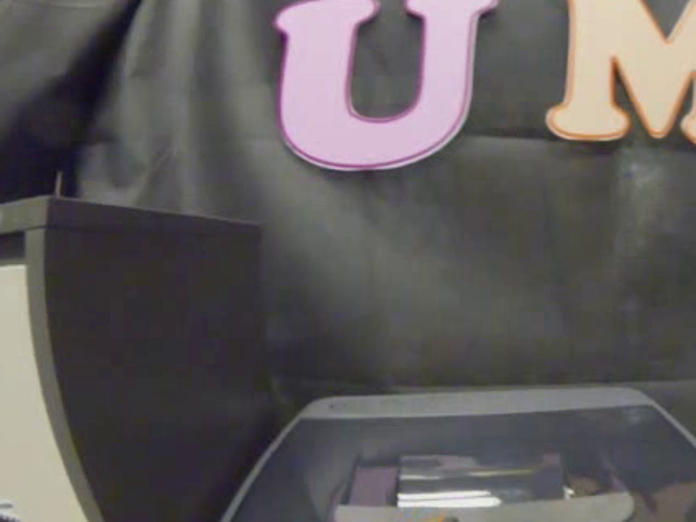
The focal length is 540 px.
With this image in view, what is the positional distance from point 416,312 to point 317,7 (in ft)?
1.70

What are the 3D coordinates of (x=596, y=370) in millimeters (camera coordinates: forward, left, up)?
(644, -325, -168)

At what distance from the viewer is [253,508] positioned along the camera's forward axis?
1.168 ft

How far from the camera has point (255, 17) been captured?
0.74 metres

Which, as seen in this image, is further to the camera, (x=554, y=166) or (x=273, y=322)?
(x=273, y=322)

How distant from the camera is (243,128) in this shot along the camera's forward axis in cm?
74.3

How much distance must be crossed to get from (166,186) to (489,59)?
48.4cm

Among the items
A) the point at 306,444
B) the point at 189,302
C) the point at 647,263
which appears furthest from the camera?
the point at 647,263

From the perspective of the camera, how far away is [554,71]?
0.64 metres

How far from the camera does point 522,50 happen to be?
2.118 feet

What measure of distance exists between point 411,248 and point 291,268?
166 mm

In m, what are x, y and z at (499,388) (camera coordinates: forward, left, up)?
(0.672, -0.195, -0.193)

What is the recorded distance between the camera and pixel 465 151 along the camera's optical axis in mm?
669

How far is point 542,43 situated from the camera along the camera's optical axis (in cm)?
63.9

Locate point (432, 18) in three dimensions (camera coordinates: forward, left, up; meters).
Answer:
(0.670, -0.076, 0.376)

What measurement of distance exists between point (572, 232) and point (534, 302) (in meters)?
0.12

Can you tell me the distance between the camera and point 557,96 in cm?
63.6

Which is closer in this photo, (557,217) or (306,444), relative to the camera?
(306,444)

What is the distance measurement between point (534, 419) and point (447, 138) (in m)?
0.41

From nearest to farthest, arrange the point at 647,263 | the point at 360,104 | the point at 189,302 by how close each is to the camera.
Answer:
1. the point at 189,302
2. the point at 647,263
3. the point at 360,104

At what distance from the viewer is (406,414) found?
515 mm

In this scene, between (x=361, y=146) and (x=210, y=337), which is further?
(x=361, y=146)

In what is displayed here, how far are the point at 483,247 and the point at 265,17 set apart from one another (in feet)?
1.70
